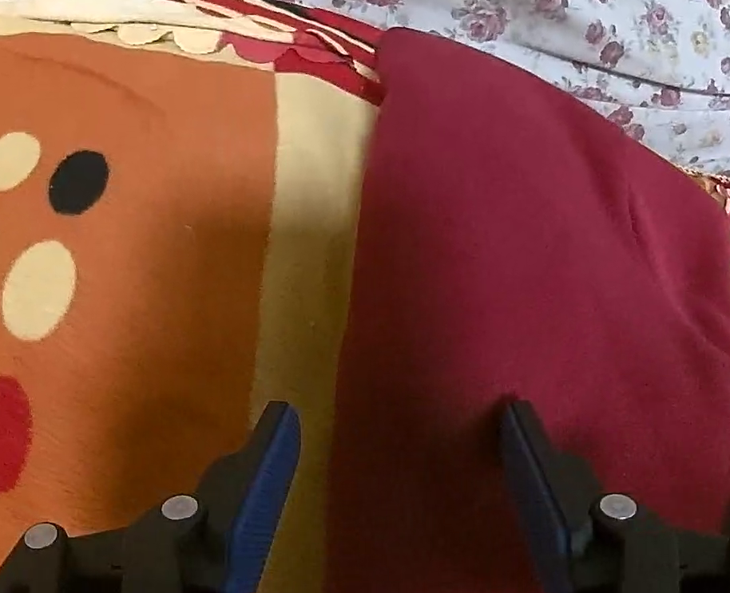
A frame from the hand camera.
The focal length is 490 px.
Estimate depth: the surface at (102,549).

7.1 cm

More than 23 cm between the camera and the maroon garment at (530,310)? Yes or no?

No

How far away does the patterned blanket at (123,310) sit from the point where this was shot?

15.1 cm

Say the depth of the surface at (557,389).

13.0 cm

